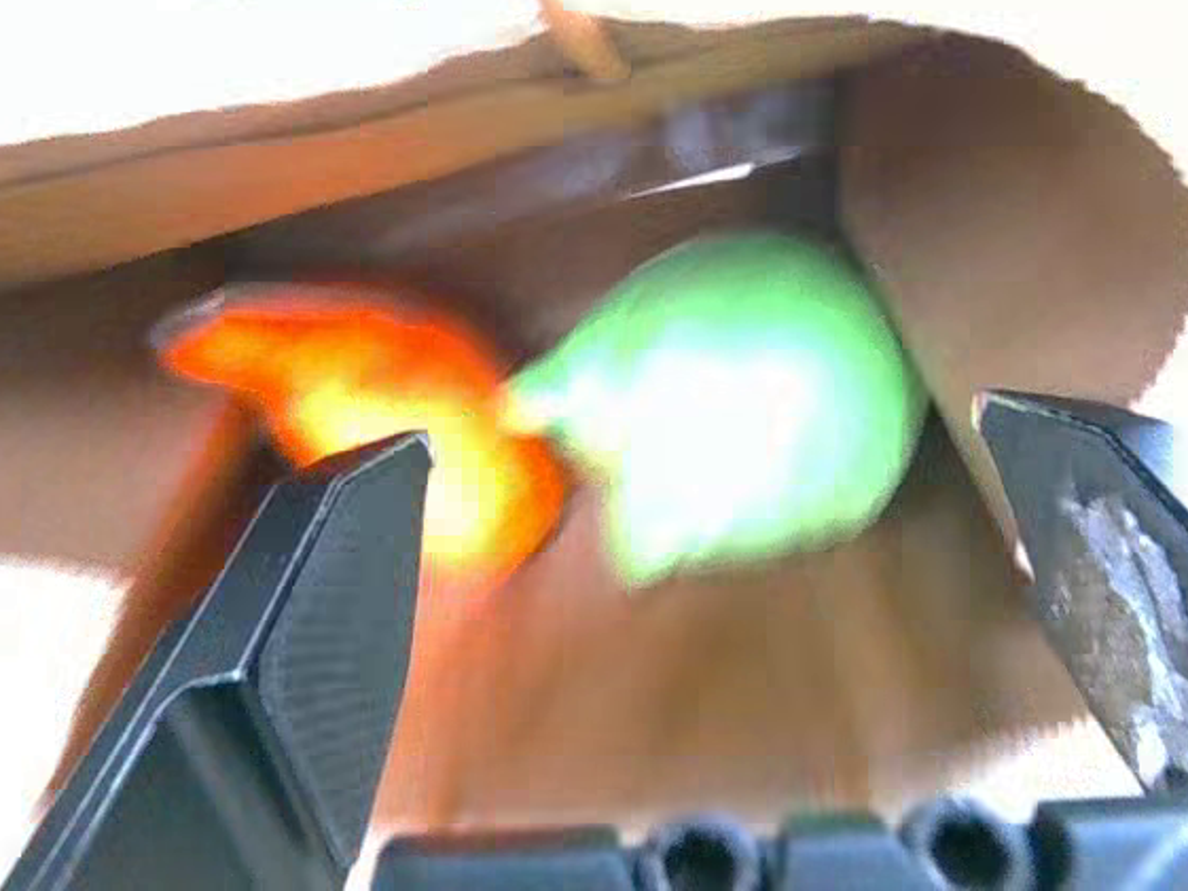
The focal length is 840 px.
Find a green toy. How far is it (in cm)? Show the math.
Position in the image: (742, 398)
Edge pixels: (631, 276), (825, 543)
Span in the image = √((825 − 631)² + (543 − 276)²) = 330 px
Physical span ≈ 6.6 cm
Distance = focal length × physical span / span in the image = 840 × 6.6 / 330 = 16.8 cm
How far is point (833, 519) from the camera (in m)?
0.160
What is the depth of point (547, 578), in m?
0.180
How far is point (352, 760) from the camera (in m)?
0.074
